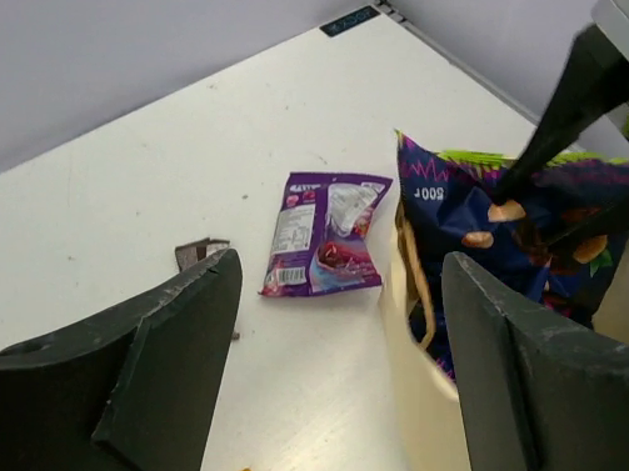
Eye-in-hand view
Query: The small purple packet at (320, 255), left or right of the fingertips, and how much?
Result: Left 3.4 cm
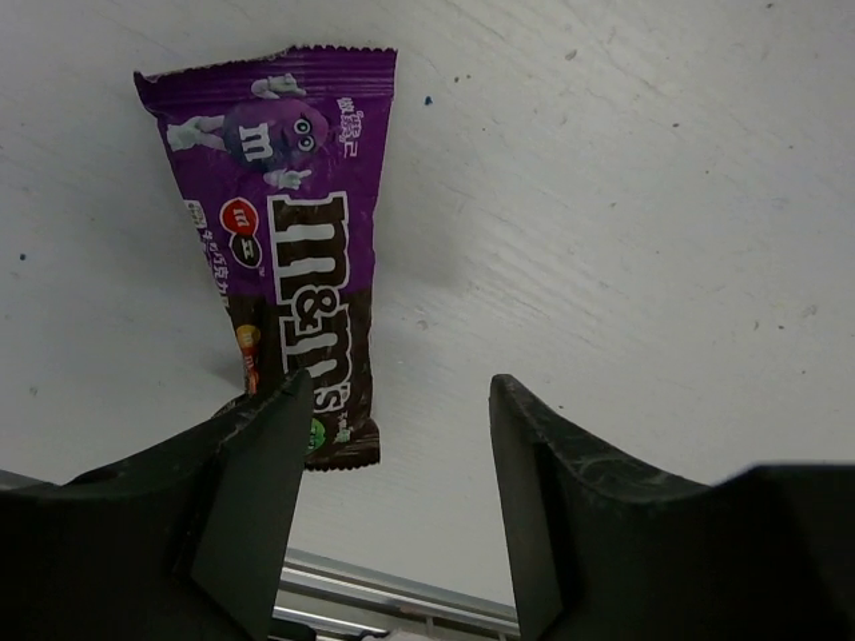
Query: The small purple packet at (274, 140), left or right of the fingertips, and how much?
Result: Left 3.1 cm
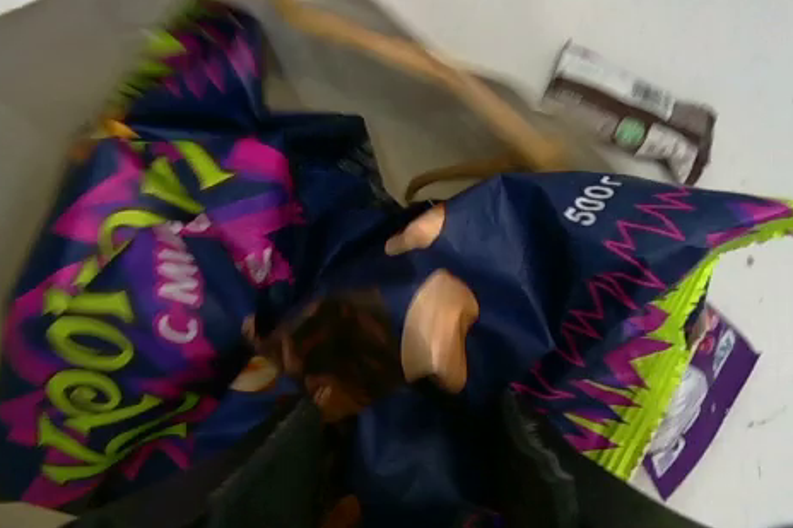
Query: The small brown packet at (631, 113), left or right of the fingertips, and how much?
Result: Right 12.8 cm
